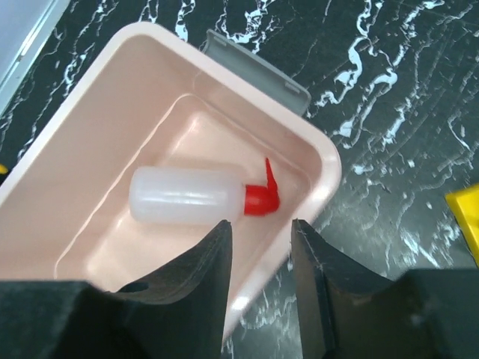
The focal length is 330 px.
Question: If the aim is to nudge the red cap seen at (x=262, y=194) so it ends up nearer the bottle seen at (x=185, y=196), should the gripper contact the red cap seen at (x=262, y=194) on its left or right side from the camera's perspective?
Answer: right

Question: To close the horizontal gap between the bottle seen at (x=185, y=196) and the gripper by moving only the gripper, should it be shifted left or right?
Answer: left

